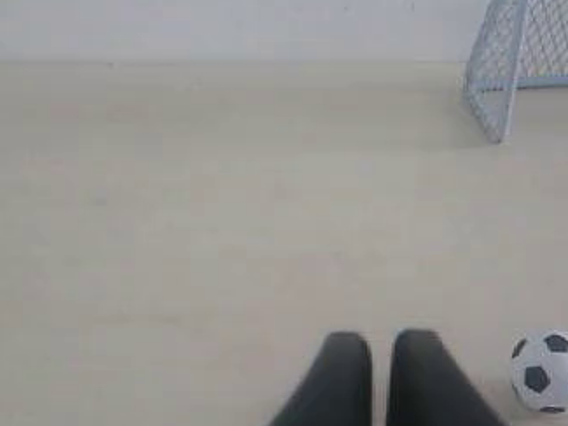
point (464,248) depth	47 cm.
sensor-to-point (553,248) distance	47 cm.
foreground pick, point (376,306) vs point (394,161)	Point (376,306).
point (553,248) / point (464,248) distance	5 cm.
lens-to-point (479,184) distance	53 cm.
camera depth of point (138,107)	62 cm.
point (67,138) depth (from camera)	58 cm.
